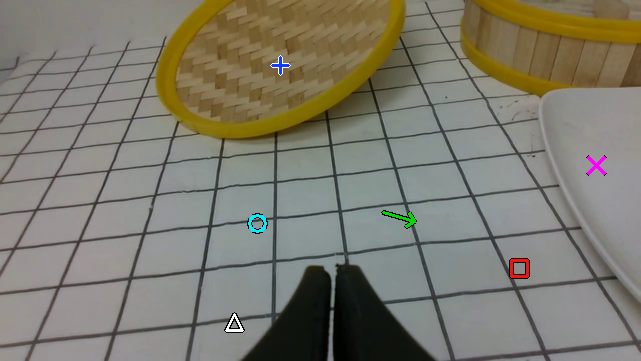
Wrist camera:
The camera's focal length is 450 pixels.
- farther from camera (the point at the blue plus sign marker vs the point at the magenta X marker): The point at the blue plus sign marker.
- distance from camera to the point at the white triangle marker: 266 mm.
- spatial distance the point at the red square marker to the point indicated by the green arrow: 71 mm.
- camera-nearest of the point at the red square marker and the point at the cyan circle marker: The point at the red square marker.
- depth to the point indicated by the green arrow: 310 mm.
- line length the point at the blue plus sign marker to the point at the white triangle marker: 282 mm.
